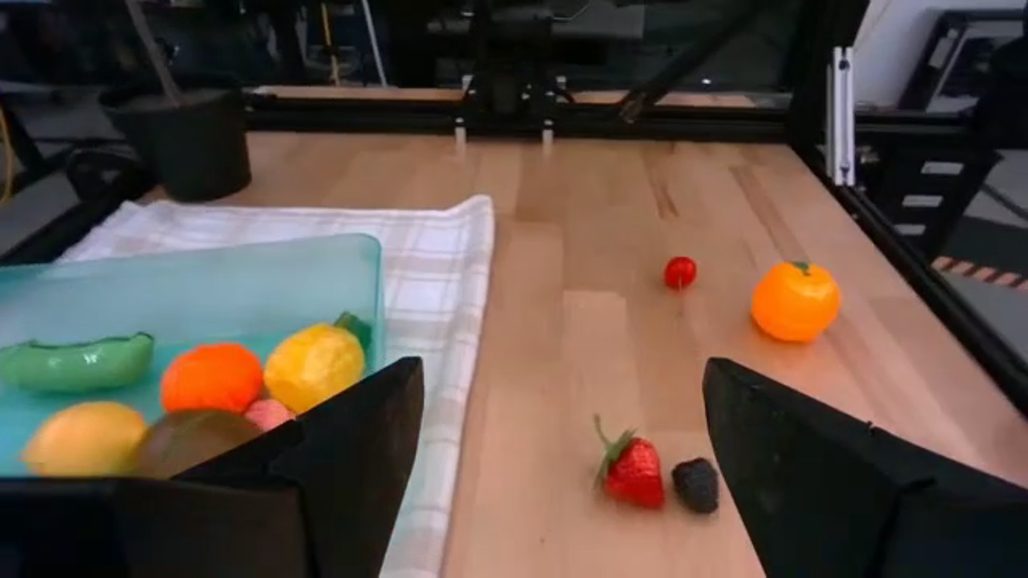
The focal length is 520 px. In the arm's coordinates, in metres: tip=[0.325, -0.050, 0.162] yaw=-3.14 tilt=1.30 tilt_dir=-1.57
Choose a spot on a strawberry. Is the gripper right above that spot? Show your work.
Strawberry: at (633, 471)
Going straight down, the gripper lands: below the picture
Offset right in the picture ≈ 0.049 m
Offset up in the picture ≈ 0.081 m
Picture right, in the arm's axes = (cos(yaw), sin(yaw)) = (cos(-3.14), sin(-3.14)) = (-1.000, -0.002)
Picture up, in the arm's axes = (-sin(yaw), cos(yaw)) = (0.002, -1.000)
Move = offset right × picture right + offset up × picture up = 0.049 × (-1.000, -0.002) + 0.081 × (0.002, -1.000) = (-0.049, -0.081) m
Goal = tip + move = (0.325, -0.050) + (-0.049, -0.081) = (0.276, -0.131) m
Length of the move = √((-0.049)² + (-0.081)²) = 0.095 m
Lined up (within 0.02 m)? 0.095 ≥ 0.02, so no
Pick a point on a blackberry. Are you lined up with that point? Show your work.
Blackberry: at (696, 484)
Going straight down, the gripper lands: below the picture
Offset right in the picture ≈ 0.082 m
Offset up in the picture ≈ 0.080 m
Picture right, in the arm's axes = (cos(yaw), sin(yaw)) = (cos(-3.14), sin(-3.14)) = (-1.000, -0.002)
Picture up, in the arm's axes = (-sin(yaw), cos(yaw)) = (0.002, -1.000)
Move = offset right × picture right + offset up × picture up = 0.082 × (-1.000, -0.002) + 0.080 × (0.002, -1.000) = (-0.082, -0.080) m
Goal = tip + move = (0.325, -0.050) + (-0.082, -0.080) = (0.243, -0.130) m
Length of the move = √((-0.082)² + (-0.080)²) = 0.115 m
Lined up (within 0.02 m)? 0.115 ≥ 0.02, so no
